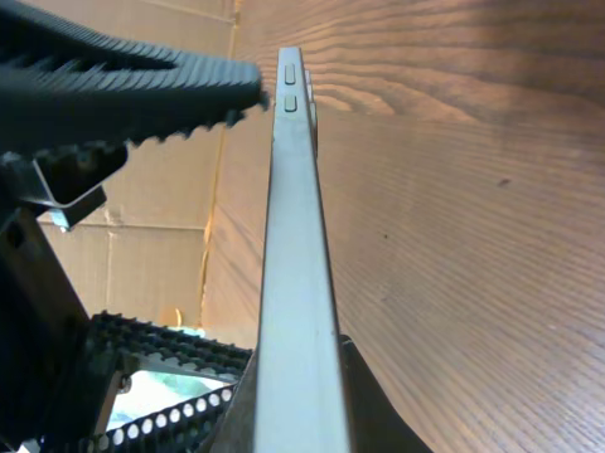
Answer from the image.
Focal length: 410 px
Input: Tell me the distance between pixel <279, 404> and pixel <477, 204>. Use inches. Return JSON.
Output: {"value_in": 7.2}
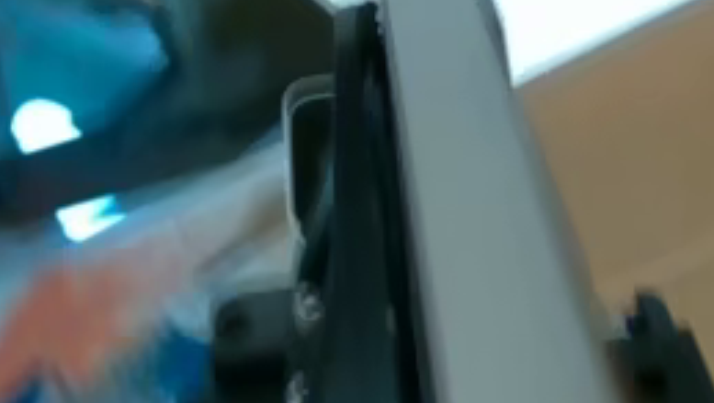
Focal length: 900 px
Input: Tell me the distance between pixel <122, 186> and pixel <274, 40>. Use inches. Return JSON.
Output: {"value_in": 9.9}
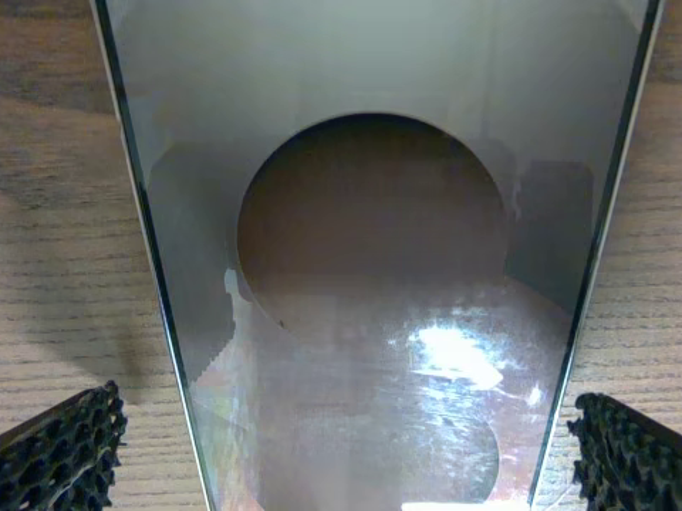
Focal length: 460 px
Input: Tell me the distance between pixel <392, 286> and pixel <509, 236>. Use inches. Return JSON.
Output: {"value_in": 0.9}
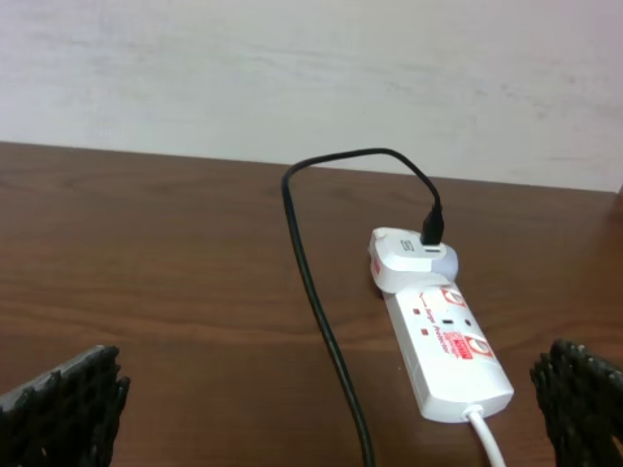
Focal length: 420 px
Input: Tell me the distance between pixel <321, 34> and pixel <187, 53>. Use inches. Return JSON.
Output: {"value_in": 6.8}
